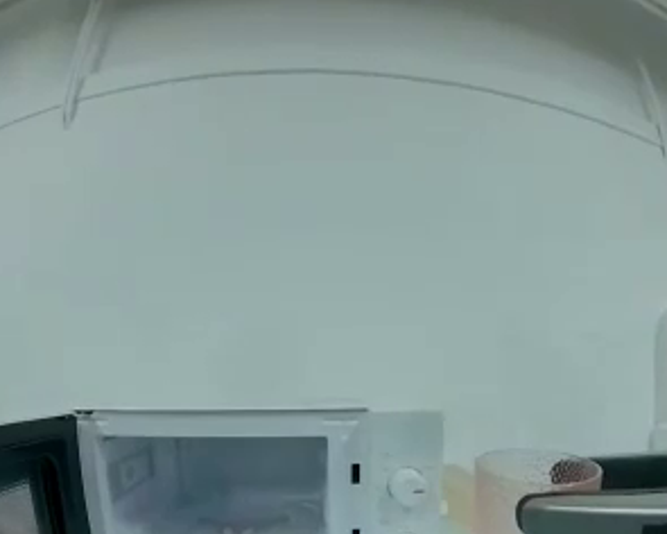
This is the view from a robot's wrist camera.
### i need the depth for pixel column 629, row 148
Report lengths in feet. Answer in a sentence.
The depth is 4.4 feet.

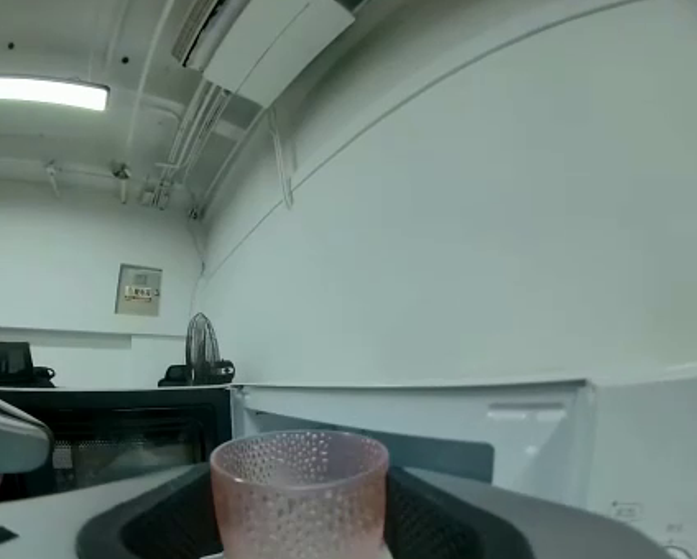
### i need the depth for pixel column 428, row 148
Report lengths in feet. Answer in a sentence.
The depth is 3.1 feet.

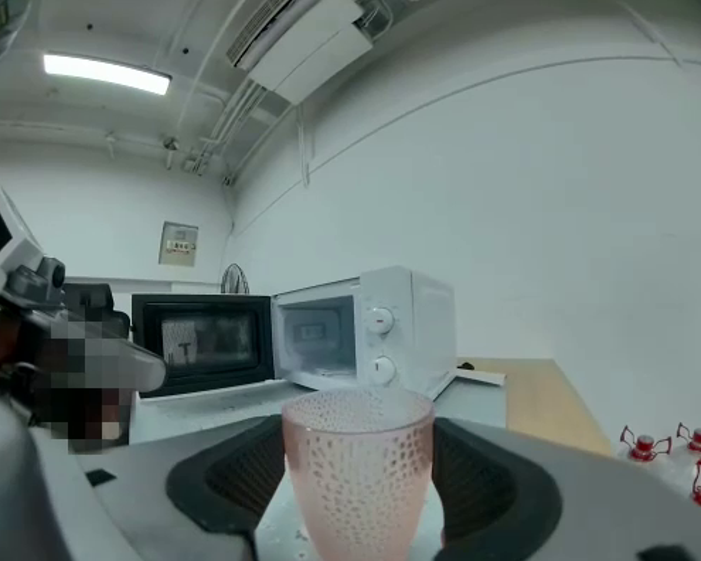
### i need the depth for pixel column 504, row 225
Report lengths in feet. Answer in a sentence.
The depth is 2.5 feet.

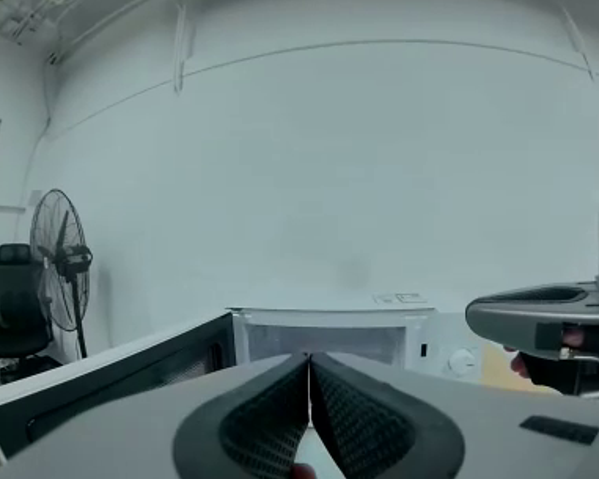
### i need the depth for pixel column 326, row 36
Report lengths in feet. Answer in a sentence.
The depth is 3.4 feet.

